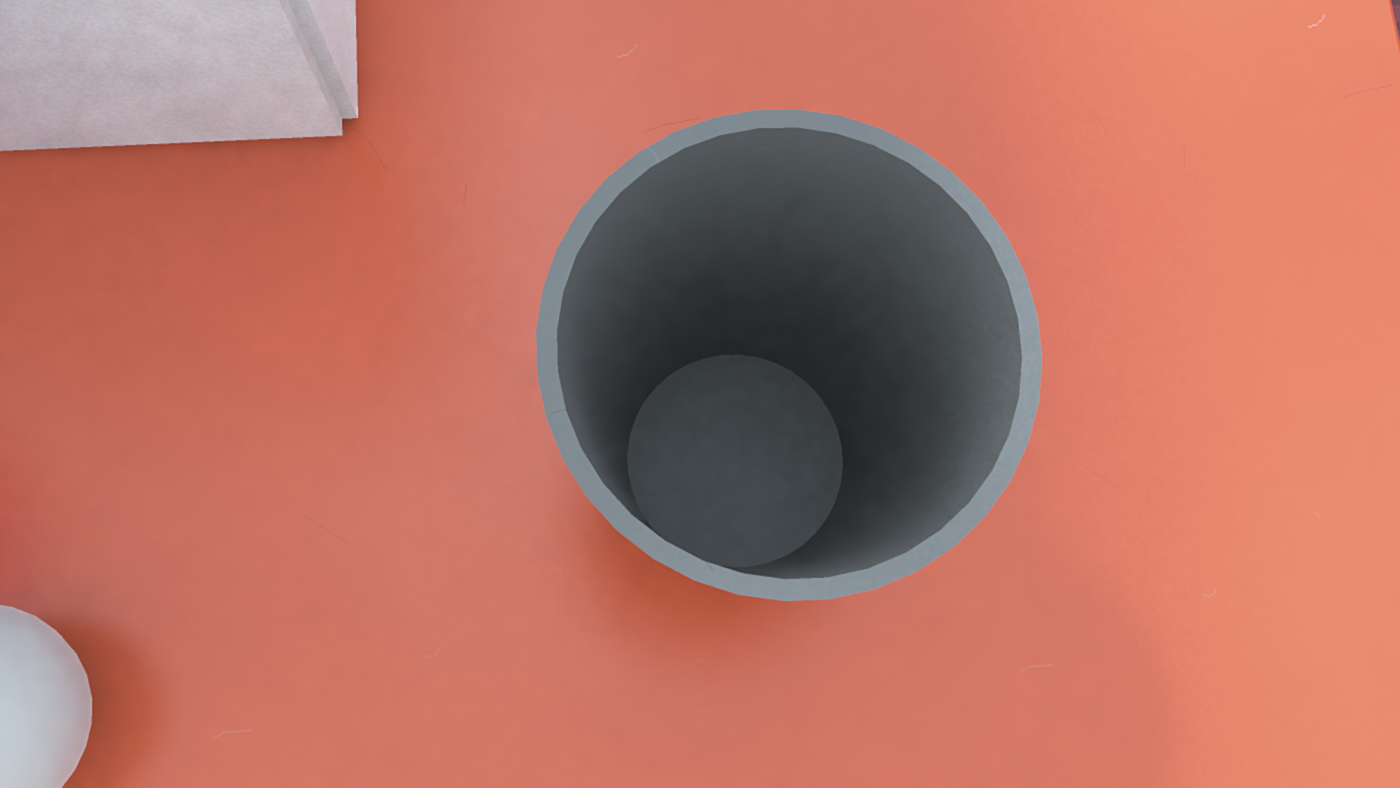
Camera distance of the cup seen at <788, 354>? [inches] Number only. 11.1
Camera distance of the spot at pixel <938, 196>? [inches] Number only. 8.1
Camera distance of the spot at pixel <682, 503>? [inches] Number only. 11.1
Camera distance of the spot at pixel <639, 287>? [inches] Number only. 9.2
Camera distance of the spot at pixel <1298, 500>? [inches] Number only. 11.6
